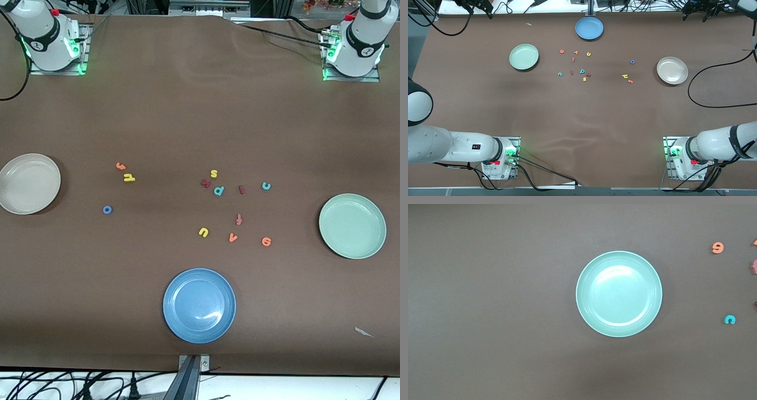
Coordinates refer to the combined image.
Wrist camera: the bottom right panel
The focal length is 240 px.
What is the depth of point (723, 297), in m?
0.568
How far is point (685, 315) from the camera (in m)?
0.573
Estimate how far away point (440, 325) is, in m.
0.581
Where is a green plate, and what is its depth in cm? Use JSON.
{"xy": [619, 293], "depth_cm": 56.3}
